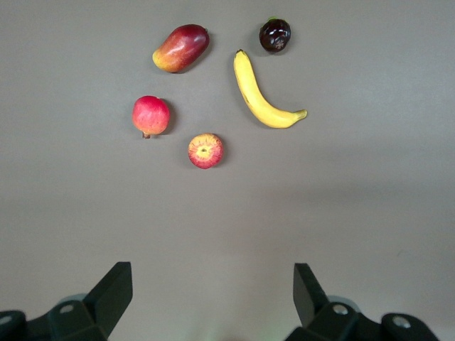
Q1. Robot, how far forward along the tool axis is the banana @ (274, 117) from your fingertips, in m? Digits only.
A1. 0.41

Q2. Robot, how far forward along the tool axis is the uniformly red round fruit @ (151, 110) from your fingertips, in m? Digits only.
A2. 0.39

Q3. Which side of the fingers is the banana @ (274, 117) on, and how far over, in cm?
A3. right by 10

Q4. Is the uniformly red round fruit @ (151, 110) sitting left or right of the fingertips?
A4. left

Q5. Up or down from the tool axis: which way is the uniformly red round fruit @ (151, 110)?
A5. up

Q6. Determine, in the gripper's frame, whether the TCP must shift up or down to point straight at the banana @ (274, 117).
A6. up

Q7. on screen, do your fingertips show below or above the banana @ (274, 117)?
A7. below

